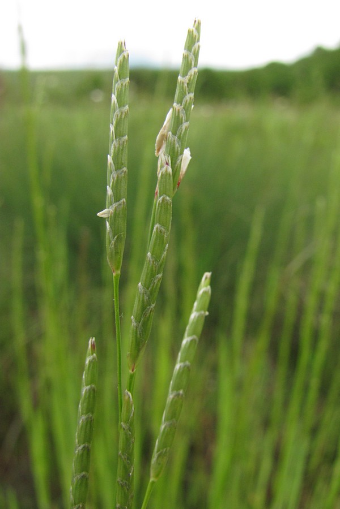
<question>Straight-line distance, the spot at pixel (115,191) to the green seed head located at (181,379), in centimeters? No need to be exact.</question>
<answer>The straight-line distance between the spot at pixel (115,191) and the green seed head located at (181,379) is 2 centimeters.</answer>
<question>I'd like the distance from the camera to the green seed head located at (181,379). (Unit: centimeters) No need to be exact.</question>
<answer>Looking through the camera, the green seed head located at (181,379) is about 6 centimeters away.</answer>
<question>At what distance from the camera does the green stem located at (118,343) appear, in centimeters? No need to be exact.</question>
<answer>From the lens, the green stem located at (118,343) is about 6 centimeters away.</answer>
<question>Can you measure the spot at pixel (160,206) to the green stem located at (118,343), in centimeters? No need to be exact.</question>
<answer>The spot at pixel (160,206) and the green stem located at (118,343) sit about 1 centimeter from each other.</answer>
<question>Tell me the distance between the camera and the spot at pixel (152,259). (Unit: centimeters) No need to be exact.</question>
<answer>Along the camera's viewing axis, the spot at pixel (152,259) is 6 centimeters out.</answer>
<question>Compute the norm of the vector from the spot at pixel (152,259) to the spot at pixel (174,145). (Unit: centimeters) No need to be exact.</question>
<answer>Taking depth into account, the spot at pixel (152,259) and the spot at pixel (174,145) are 1 centimeter apart.</answer>
